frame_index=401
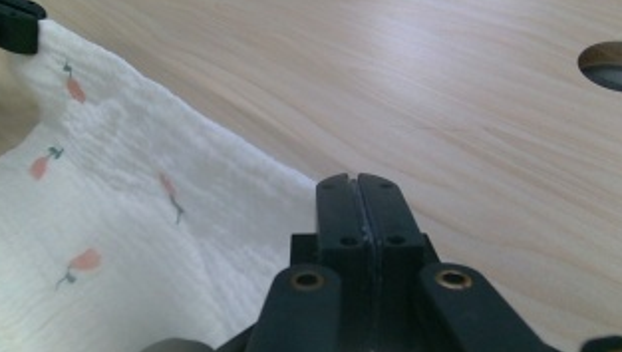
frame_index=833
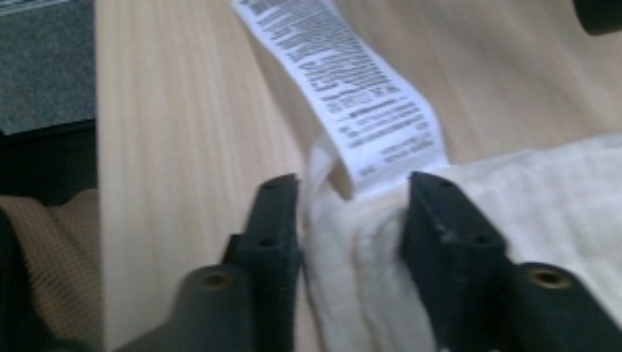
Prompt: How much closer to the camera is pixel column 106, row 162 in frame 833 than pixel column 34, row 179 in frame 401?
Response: 5.8 inches

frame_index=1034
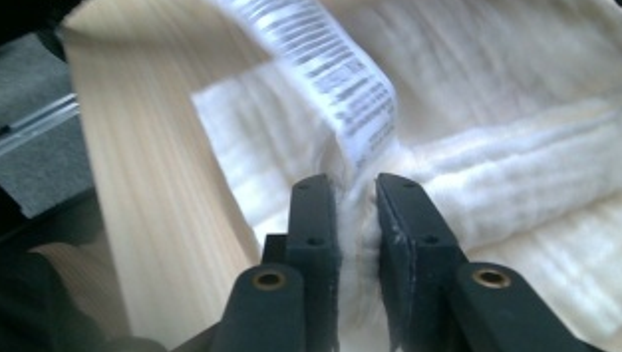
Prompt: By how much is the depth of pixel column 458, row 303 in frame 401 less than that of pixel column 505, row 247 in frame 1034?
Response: 2.3 inches

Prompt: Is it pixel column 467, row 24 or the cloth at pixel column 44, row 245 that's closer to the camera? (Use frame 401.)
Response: the cloth at pixel column 44, row 245

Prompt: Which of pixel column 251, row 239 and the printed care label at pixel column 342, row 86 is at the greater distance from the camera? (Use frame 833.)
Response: the printed care label at pixel column 342, row 86

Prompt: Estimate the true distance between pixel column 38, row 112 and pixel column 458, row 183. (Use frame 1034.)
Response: 57.3 inches

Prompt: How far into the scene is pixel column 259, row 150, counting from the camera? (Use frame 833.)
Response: 5.0 inches

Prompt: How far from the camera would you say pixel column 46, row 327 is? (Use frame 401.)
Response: 8.1 inches

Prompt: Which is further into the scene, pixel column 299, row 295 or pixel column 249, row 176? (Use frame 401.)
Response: pixel column 249, row 176

